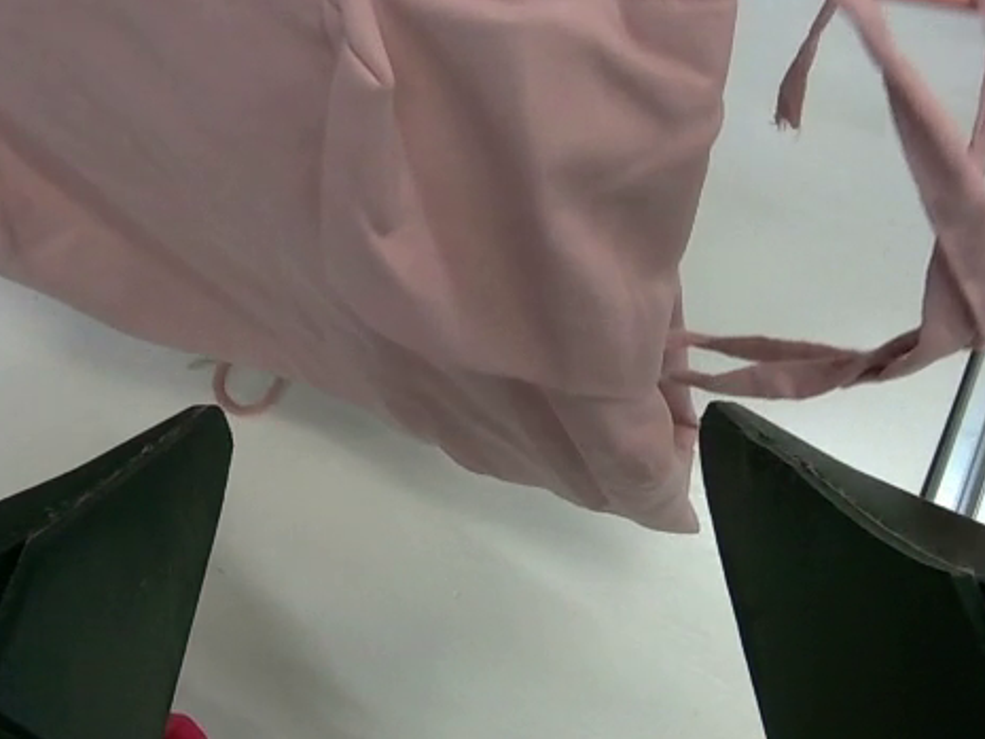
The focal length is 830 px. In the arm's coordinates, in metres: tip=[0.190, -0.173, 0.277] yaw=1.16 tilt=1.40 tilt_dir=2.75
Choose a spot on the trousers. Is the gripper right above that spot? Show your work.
Trousers: pixel (299, 130)
Spot straight below the gripper: (527, 650)
Offset right in the image: about -0.032 m
Offset up in the image: about 0.063 m
Image right, in the arm's axes = (cos(yaw), sin(yaw)) = (cos(1.16), sin(1.16)) = (0.399, 0.917)
Image up, in the arm's axes = (-sin(yaw), cos(yaw)) = (-0.917, 0.399)
Move = offset right * image right + offset up * image up = -0.032 * (0.399, 0.917) + 0.063 * (-0.917, 0.399) = (-0.071, -0.004) m
New position = tip + move = (0.190, -0.173) + (-0.071, -0.004) = (0.119, -0.177) m
Length of the move = sqrt((-0.071)^2 + (-0.004)^2) = 0.071 m
Lined up (within 0.02 m)? 0.071 >= 0.02, so no
